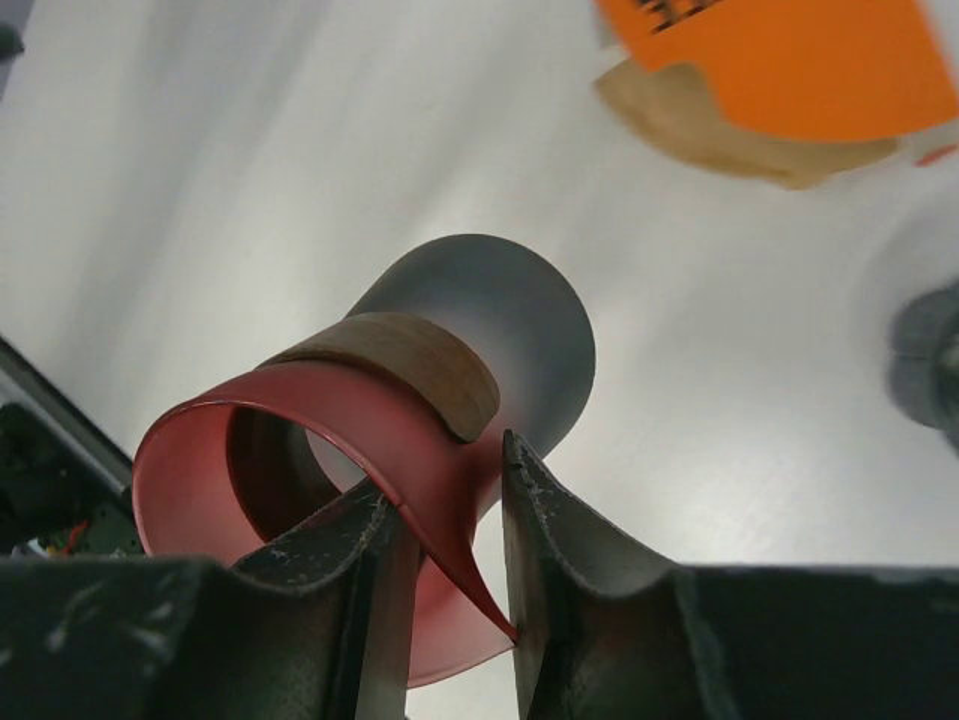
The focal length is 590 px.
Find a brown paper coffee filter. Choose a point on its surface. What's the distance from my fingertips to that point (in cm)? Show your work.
Where the fingertips would meet: at (464, 444), depth: about 14.9 cm
Brown paper coffee filter: at (667, 105), depth: about 33.4 cm
Forward = object depth - fingertip depth = 33.4 - 14.9 = 18.5 cm
Right of the fingertips: about 11.1 cm
Down from the fingertips: about -16.8 cm
Total distance = sqrt(forward^2 + right^2 + down^2) = sqrt(18.5^2 + 11.1^2 + (-16.8)^2) = 27.3 cm
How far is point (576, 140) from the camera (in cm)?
36.5
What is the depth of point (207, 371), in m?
0.475
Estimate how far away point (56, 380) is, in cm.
53.2
